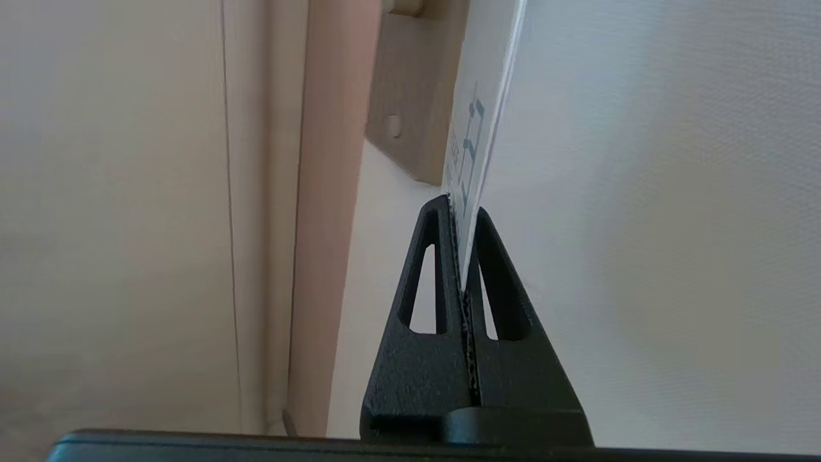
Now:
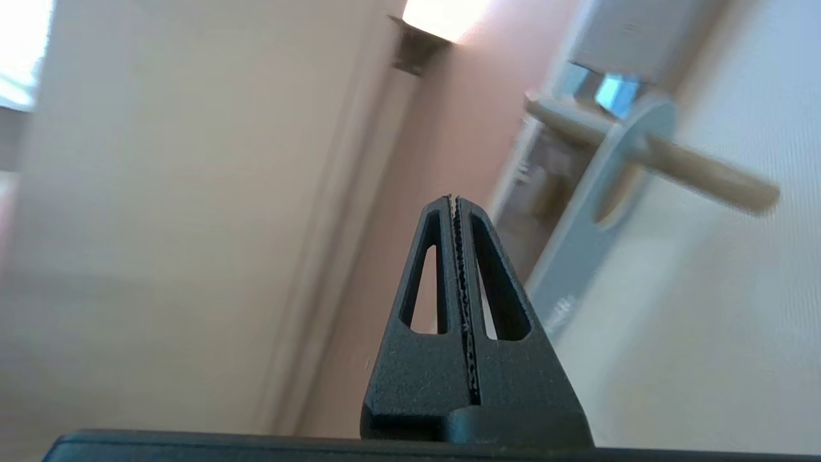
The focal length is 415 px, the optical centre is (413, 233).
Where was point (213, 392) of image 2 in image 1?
[179, 342]
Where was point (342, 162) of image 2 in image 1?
[241, 61]
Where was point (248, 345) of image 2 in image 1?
[200, 288]
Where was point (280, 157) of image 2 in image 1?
[163, 66]
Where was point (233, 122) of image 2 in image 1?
[85, 28]
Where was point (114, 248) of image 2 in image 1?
out of view
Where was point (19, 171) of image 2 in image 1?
out of view
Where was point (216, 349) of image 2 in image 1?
[165, 298]
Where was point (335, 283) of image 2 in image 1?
[278, 206]
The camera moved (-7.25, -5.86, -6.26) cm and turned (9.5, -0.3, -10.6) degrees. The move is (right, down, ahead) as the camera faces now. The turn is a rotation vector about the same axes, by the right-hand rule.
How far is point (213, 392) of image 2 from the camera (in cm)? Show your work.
In image 1: (179, 342)
Lens distortion: small
Without the rotation = (179, 342) rotated by (-9.5, 0.3, 10.6) degrees = (147, 370)
Disparity in x = 147 - 213 = -66 px
Pixels from centre = 147 - 413 = -266 px
Depth = (focal length * move right - pixels from centre * move ahead) / disparity = (415 * (-7.25) - (-266) * (-6.26)) / (-66) = (-3008.75 - 1665.16) / (-66) = -4673.91 / (-66) = 70.8 cm
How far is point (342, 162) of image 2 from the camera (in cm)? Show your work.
In image 1: (241, 61)
Lens distortion: small
Without the rotation = (241, 61) rotated by (-9.5, 0.3, 10.6) degrees = (280, 111)
Disparity in x = 280 - 342 = -62 px
Pixels from centre = 280 - 413 = -133 px
Depth = (focal length * move right - pixels from centre * move ahead) / disparity = (415 * (-7.25) - (-133) * (-6.26)) / (-62) = (-3008.75 - 832.58) / (-62) = -3841.33 / (-62) = 62.0 cm
